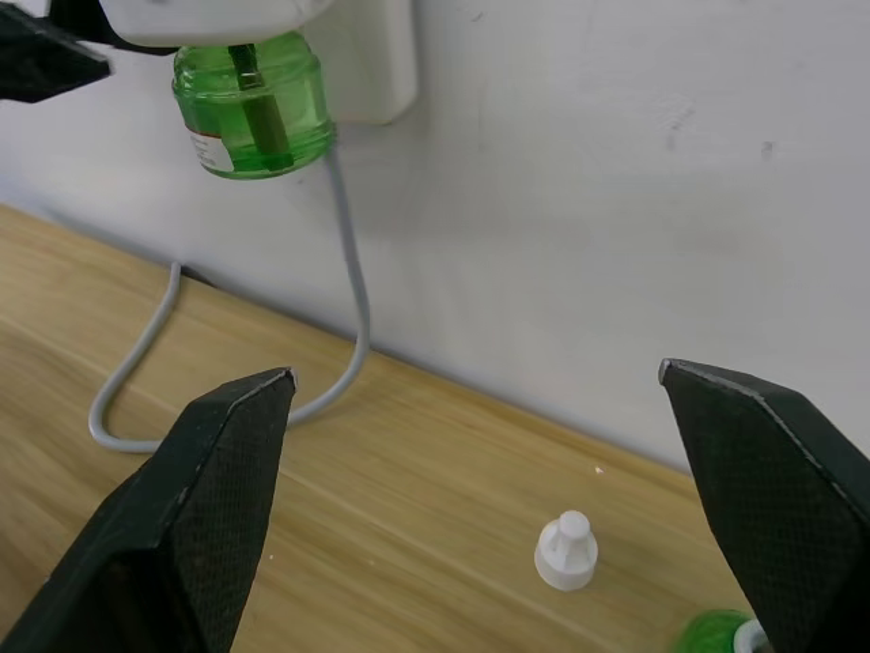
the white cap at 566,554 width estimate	2.4 centimeters
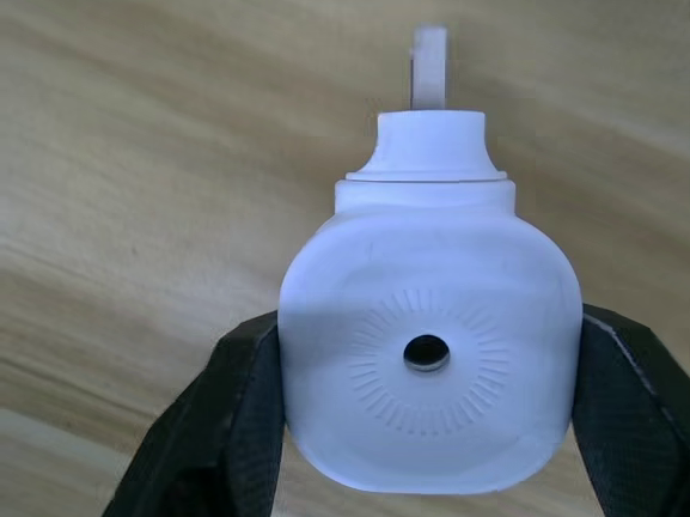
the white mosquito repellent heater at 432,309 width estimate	5.0 centimeters
